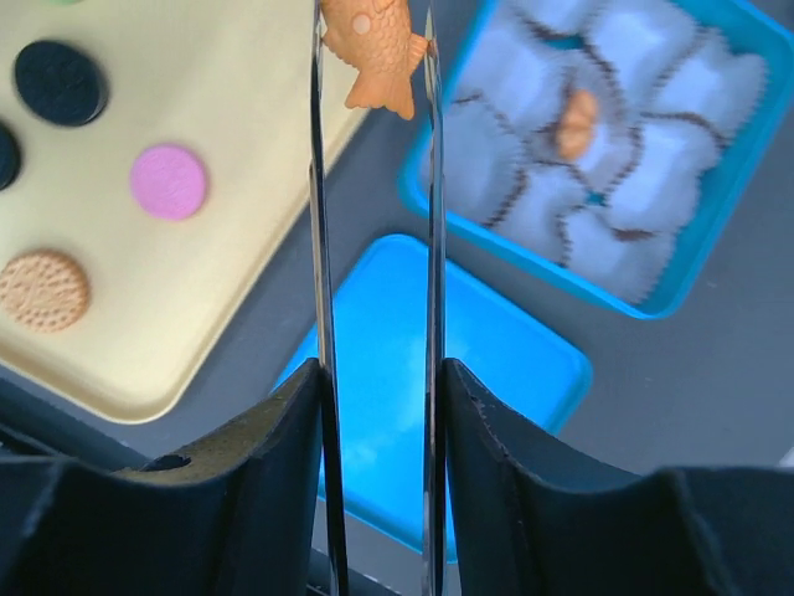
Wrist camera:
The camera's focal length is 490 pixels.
[request] Which way does the pink cookie at (166, 176) travel if it's shoved inward, toward the photo's middle, right or left?
a: right
b: left
[reply] a: right
[request] Seen from the camera, which direction should I sweep my arm to get from the blue lid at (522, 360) over to the black cookie at (62, 86): right or left?
a: right
b: left
[reply] b: left
[request] If you cut the photo in half but wanted to keep the blue lid, which half would you throw away, left or right?
a: left
b: right
[reply] a: left
[request] Would shoving the yellow tray at (207, 75) rightward bring it closer to the middle of the picture?
a: yes
b: no
[reply] a: yes
[request] If you index the photo as a matrix with rows counted from the top, does the pink cookie at (166, 176) sit in a later row than the blue lid?
a: no
b: yes
[reply] a: no
